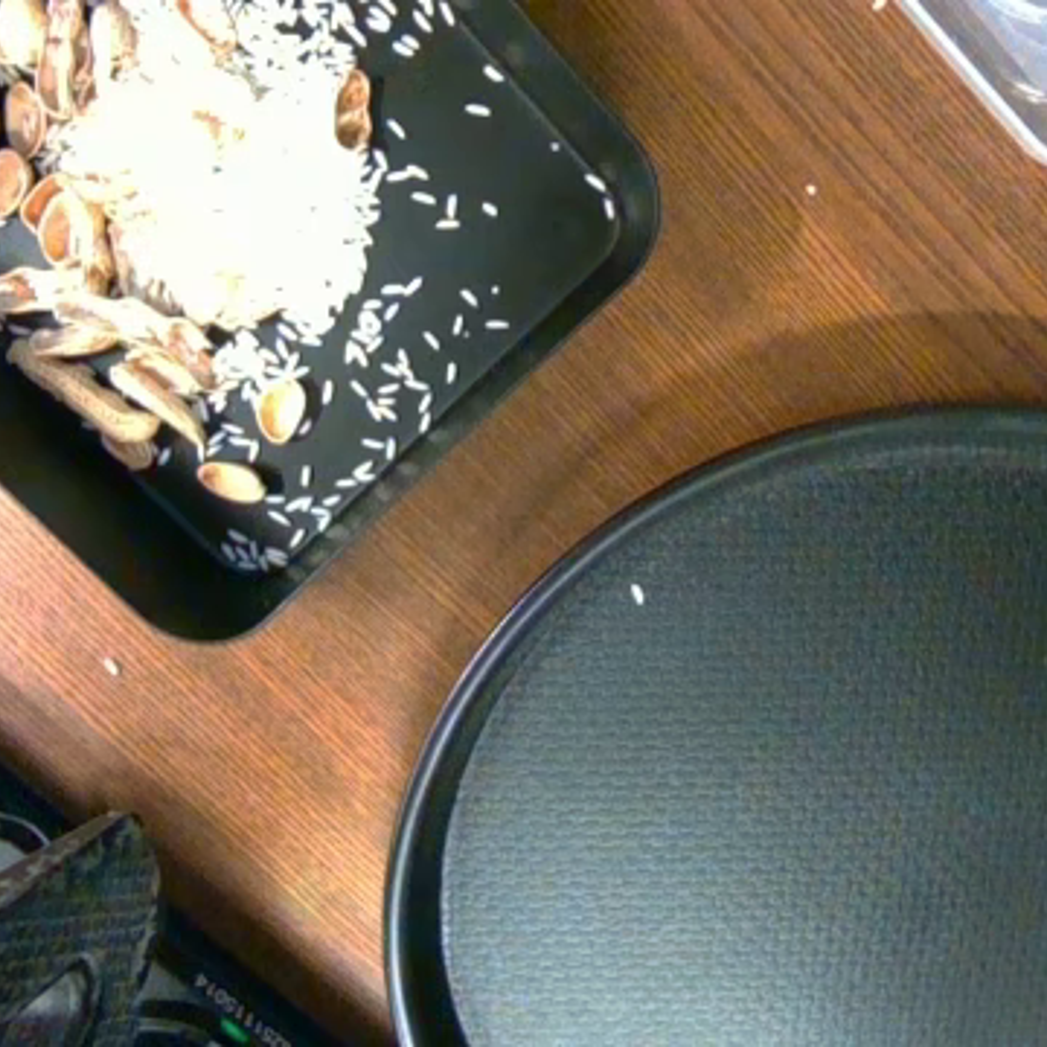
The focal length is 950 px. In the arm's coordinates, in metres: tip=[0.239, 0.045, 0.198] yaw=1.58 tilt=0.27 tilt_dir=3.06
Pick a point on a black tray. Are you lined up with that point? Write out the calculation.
Black tray: at (897, 641)
Where the gripper would land: (606, 504)
Gap right in the picture ≈ 0.097 m
Gap up in the picture ≈ -0.045 m
Picture right, in the arm's axes = (cos(yaw), sin(yaw)) = (cos(1.58), sin(1.58)) = (-0.009, 1.000)
Picture up, in the arm's axes = (-sin(yaw), cos(yaw)) = (-1.000, -0.009)
Move = gap right × picture right + gap up × picture up = 0.097 × (-0.009, 1.000) + (-0.045) × (-1.000, -0.009) = (0.044, 0.097) m
Target = tip + move = (0.239, 0.045) + (0.044, 0.097) = (0.283, 0.142) m
Length of the move = √(0.044² + 0.097²) = 0.107 m
Lined up (within 0.02 m)? 0.107 ≥ 0.02, so no
